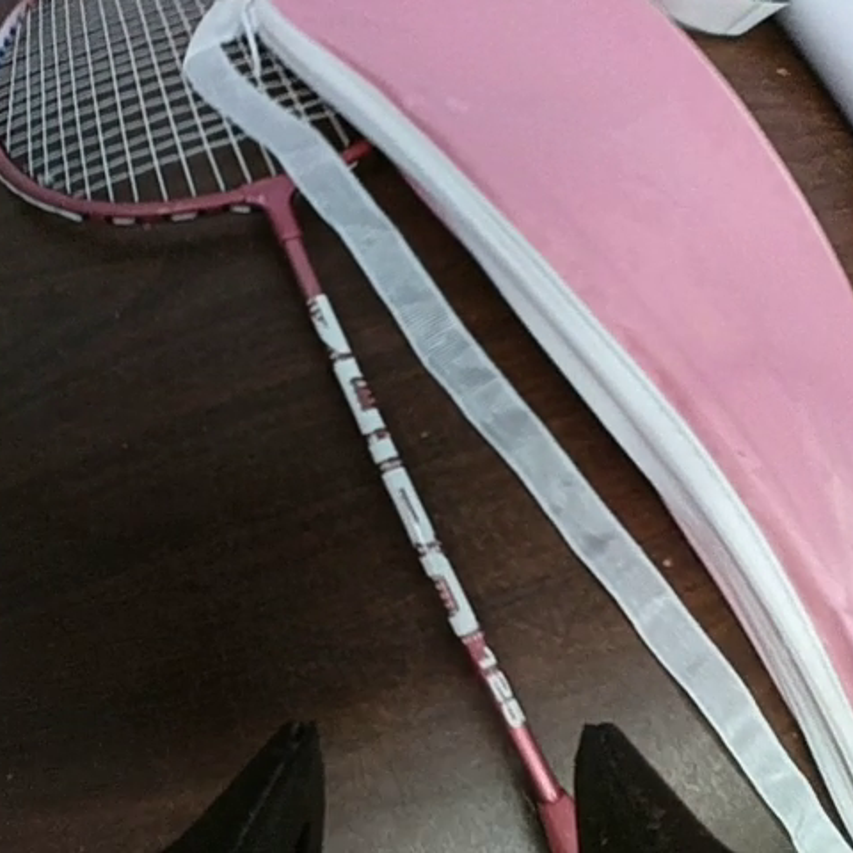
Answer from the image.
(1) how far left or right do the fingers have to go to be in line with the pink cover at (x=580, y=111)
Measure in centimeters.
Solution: right by 5.3 centimeters
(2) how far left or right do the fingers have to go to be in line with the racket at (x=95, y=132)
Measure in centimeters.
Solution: left by 13.7 centimeters
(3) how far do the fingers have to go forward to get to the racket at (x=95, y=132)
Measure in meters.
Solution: 0.152 meters
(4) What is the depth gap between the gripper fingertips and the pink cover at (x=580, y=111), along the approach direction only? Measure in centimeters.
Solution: 18.8 centimeters
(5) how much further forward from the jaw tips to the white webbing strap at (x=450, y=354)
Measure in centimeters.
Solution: 12.0 centimeters
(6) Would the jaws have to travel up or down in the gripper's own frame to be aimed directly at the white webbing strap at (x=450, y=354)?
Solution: up
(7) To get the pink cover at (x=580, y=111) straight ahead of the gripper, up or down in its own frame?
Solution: up
